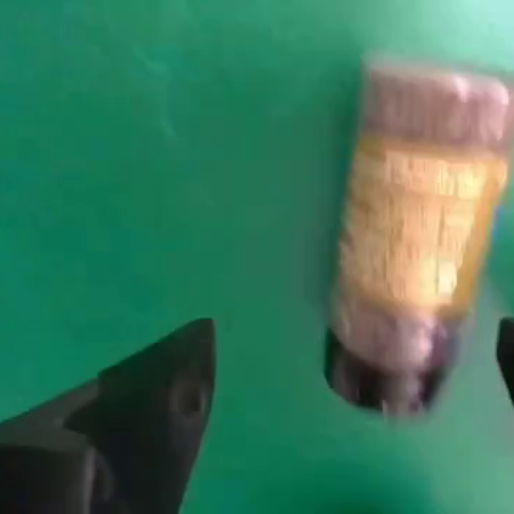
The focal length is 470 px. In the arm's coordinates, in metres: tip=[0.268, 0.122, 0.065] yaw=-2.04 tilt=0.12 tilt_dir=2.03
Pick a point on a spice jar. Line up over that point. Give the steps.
Spice jar: at (420, 234)
Spot straight below the gripper: (364, 282)
Error right in the image ~ 0.015 m
Error up in the image ~ 0.015 m
Image right, in the arm's axes = (cos(yaw), sin(yaw)) = (cos(-2.04), sin(-2.04)) = (-0.452, -0.892)
Image up, in the arm's axes = (-sin(yaw), cos(yaw)) = (0.892, -0.452)
Move = error right * image right + error up * image up = 0.015 * (-0.452, -0.892) + 0.015 * (0.892, -0.452) = (0.007, -0.020) m
Goal = tip + move = (0.268, 0.122) + (0.007, -0.020) = (0.275, 0.102) m
Length of the move = sqrt(0.007**2 + (-0.020)**2) = 0.021 m
Lined up already (within 0.02 m)? 0.021 >= 0.02, so no
